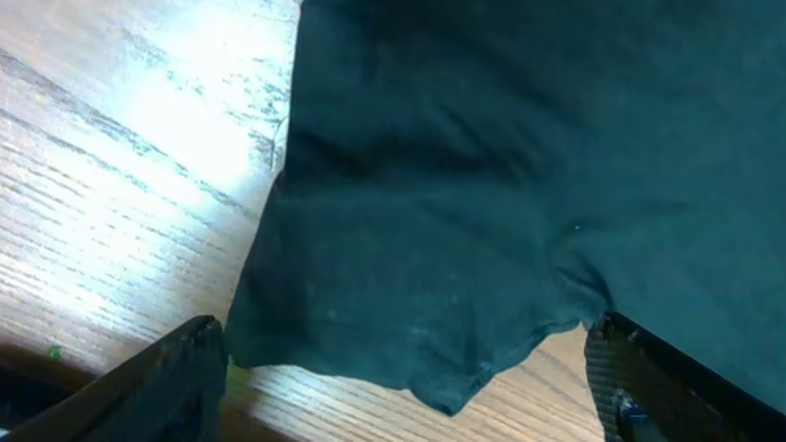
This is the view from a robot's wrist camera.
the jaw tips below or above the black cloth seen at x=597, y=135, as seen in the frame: Below.
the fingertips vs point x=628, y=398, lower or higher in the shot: Higher.
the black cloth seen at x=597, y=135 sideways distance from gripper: Right 0.08 m.
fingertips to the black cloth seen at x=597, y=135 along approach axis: 0.12 m.
